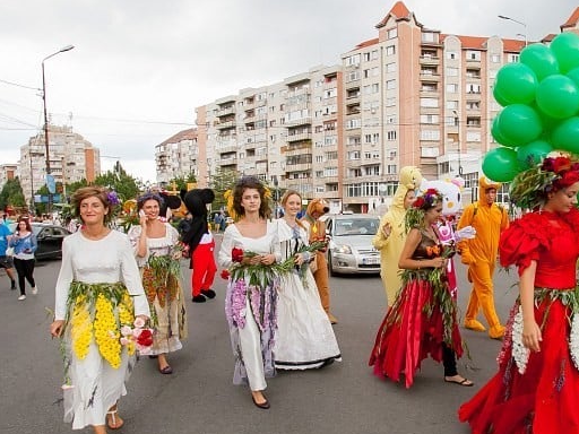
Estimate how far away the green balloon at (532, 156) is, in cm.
372.7
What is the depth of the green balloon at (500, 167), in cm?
398.0
